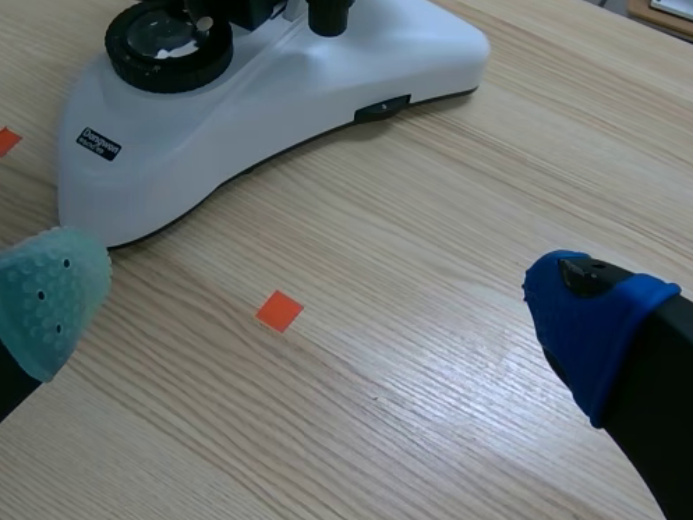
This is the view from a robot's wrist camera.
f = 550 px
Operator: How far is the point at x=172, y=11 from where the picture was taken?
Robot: The point at x=172, y=11 sits about 28.4 centimetres away.
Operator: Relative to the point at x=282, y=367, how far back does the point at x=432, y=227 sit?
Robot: Something like 5.2 centimetres.
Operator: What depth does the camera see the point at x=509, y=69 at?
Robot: The point at x=509, y=69 sits about 42.3 centimetres away.
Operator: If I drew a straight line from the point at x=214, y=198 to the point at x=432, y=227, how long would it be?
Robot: The distance is about 13.7 centimetres.
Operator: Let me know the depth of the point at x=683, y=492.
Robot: The point at x=683, y=492 sits about 7.7 centimetres away.
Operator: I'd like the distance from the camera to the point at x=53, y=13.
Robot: Its depth is about 41.2 centimetres.
